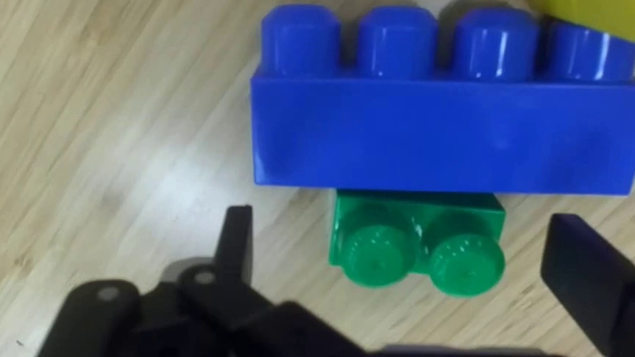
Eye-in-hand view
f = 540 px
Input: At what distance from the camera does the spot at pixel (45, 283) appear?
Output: Approx. 23.4 cm
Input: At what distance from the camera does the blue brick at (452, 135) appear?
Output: Approx. 17.2 cm
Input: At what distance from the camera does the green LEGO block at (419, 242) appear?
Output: Approx. 19.5 cm
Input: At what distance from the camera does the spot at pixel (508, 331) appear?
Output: Approx. 24.3 cm
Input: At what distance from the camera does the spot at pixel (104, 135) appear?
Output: Approx. 20.5 cm
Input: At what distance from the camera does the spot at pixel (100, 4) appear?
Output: Approx. 18.6 cm
